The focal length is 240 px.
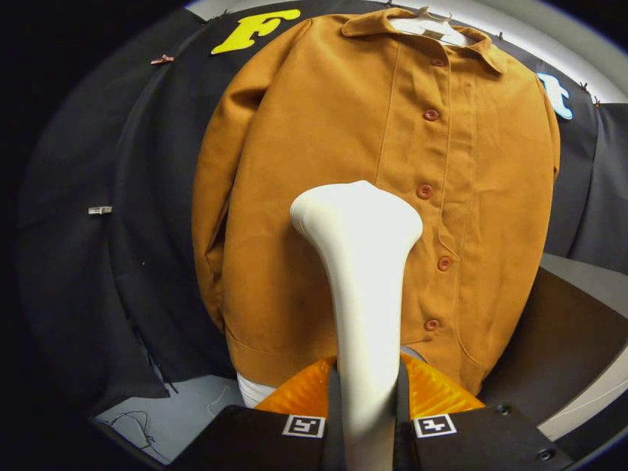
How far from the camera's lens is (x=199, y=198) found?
0.27 m

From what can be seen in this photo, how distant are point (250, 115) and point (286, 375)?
0.35m

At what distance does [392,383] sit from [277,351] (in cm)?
18.8

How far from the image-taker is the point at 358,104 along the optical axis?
21.5cm

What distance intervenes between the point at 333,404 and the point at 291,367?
196mm

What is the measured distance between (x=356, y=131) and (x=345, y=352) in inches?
8.51

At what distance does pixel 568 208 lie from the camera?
544 millimetres

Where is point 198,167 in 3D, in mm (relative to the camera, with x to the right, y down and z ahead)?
(-145, -94, 266)

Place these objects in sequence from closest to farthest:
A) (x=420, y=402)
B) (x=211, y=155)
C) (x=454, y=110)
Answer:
1. (x=420, y=402)
2. (x=454, y=110)
3. (x=211, y=155)

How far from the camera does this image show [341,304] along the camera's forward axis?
118mm

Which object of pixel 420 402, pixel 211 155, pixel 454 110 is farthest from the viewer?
pixel 211 155

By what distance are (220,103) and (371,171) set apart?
0.21m

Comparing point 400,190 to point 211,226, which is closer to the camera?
point 400,190

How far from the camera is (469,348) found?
21.8 cm

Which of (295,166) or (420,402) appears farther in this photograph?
(295,166)

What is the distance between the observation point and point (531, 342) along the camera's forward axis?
0.17 meters

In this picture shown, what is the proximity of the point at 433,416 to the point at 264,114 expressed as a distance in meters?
0.30

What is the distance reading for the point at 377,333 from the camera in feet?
0.35

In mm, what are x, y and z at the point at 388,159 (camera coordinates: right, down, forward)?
(67, -85, 217)

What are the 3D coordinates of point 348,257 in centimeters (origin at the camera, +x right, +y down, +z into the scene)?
(1.7, 1.3, 12.4)

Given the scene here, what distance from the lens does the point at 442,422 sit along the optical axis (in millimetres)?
49

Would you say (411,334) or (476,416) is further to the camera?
(411,334)

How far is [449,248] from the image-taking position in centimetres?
21.4
